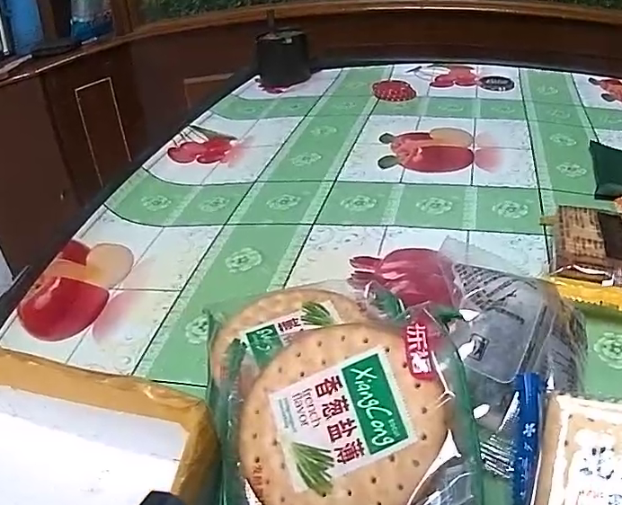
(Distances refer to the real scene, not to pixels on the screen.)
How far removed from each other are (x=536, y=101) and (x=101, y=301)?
0.421 m

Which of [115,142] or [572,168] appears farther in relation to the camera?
[115,142]

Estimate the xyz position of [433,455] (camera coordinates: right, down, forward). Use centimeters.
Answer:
(3.6, 6.2, 15.7)

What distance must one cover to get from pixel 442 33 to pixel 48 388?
1.162 m

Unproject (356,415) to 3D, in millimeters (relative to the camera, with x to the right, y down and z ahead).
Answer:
(14, 51, 170)

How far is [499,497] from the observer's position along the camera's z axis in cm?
17.3

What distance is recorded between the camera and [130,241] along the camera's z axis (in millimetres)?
357

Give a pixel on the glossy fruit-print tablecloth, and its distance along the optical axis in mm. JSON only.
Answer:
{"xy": [339, 199], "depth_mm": 365}

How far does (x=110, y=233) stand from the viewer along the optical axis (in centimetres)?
36.0

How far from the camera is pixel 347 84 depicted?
57.2cm

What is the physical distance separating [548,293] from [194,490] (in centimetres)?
14.9

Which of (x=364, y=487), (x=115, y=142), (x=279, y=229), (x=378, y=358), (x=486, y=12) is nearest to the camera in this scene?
(x=364, y=487)

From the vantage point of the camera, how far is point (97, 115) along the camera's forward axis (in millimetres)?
1355

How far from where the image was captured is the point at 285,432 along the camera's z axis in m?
0.172

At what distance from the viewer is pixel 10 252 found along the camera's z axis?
5.232 ft

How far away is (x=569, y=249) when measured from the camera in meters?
0.245

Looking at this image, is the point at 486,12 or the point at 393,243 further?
the point at 486,12

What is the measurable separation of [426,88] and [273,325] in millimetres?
381
